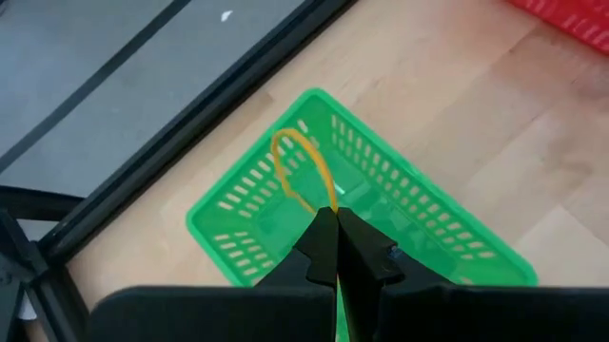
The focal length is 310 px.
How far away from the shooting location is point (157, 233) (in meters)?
0.244

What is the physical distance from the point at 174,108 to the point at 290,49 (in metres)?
1.085

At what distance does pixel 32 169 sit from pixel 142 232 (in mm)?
1460

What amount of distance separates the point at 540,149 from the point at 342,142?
131 millimetres

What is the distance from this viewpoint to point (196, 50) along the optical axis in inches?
48.54

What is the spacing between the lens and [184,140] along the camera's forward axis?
24.0cm

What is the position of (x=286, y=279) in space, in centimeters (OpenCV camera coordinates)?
(-0.4, 2.1, 6.0)

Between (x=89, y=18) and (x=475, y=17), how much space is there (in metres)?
1.785

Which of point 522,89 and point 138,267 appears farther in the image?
point 138,267

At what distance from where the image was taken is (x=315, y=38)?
9.87 inches

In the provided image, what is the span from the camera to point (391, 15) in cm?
24.2

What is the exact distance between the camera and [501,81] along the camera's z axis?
0.706 ft

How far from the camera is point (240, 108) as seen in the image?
252 millimetres

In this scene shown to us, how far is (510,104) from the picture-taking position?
21.1 cm

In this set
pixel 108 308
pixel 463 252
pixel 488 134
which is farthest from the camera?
pixel 488 134

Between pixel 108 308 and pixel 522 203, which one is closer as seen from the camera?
pixel 108 308

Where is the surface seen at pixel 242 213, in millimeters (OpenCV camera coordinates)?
(-45, 27, 213)

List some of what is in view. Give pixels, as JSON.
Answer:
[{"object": "yellow-orange rubber band", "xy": [304, 173]}]
